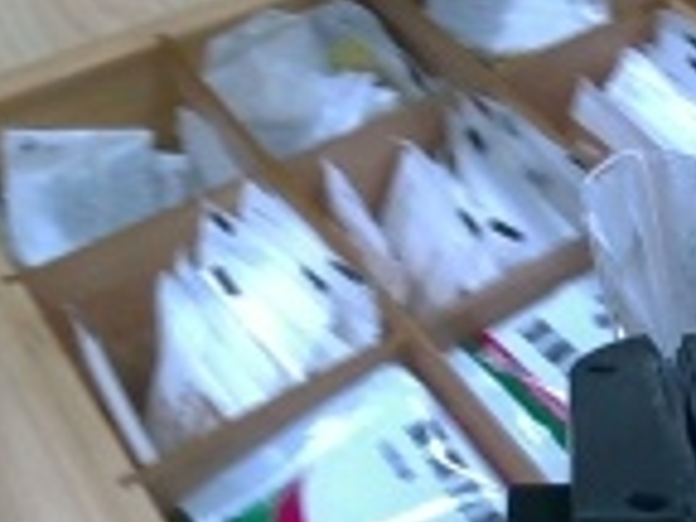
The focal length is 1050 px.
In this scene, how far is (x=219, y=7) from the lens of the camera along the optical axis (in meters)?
0.342

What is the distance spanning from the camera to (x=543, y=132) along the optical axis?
11.36 inches

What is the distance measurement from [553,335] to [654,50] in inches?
4.88

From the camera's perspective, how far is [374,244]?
0.275 meters

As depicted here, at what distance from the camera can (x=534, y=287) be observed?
0.852 feet

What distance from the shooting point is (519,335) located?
0.254m

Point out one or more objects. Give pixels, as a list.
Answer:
- small pale tea bag (654,258)

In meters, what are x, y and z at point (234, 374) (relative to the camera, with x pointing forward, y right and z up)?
(0.252, -0.025, -0.026)

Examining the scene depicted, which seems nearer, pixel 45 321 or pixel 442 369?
pixel 442 369

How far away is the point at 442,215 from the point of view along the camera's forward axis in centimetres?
28.6

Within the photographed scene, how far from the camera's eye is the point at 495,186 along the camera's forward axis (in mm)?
279

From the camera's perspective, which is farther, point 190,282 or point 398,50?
point 398,50

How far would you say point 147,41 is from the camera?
334 mm

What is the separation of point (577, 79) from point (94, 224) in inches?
5.72

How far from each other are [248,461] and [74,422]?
0.037 metres

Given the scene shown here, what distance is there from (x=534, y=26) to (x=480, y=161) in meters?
0.079

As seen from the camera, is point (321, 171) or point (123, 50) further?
point (123, 50)

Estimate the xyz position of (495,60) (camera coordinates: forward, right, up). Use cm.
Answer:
(33.4, 4.7, 6.3)
